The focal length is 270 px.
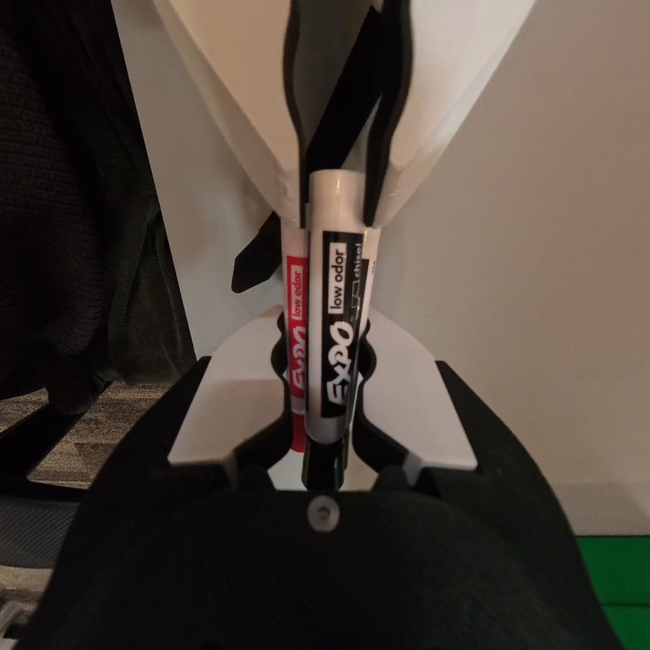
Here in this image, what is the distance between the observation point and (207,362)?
9.1cm

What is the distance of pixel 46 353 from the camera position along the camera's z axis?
0.798 ft

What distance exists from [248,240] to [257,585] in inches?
6.61

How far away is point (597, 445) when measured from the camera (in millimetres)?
213

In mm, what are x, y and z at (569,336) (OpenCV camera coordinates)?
(164, 8, 183)

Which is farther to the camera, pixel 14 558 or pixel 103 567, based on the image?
pixel 14 558

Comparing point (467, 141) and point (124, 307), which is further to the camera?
point (124, 307)

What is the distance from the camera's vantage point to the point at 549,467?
224 millimetres

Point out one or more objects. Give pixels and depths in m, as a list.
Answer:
- black marker (338, 334): 0.095 m
- red marker (295, 334): 0.113 m

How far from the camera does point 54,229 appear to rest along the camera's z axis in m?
0.185

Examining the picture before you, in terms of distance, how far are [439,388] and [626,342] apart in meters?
0.192

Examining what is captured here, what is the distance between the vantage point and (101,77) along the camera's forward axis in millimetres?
201

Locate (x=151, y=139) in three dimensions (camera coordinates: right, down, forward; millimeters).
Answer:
(-100, -107, 158)

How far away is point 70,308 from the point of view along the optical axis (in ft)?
0.743

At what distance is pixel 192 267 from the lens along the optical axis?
0.184 metres

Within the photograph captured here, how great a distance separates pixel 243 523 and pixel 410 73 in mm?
90

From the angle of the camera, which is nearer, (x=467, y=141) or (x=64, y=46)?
(x=467, y=141)

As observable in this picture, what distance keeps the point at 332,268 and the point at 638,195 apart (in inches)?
7.53
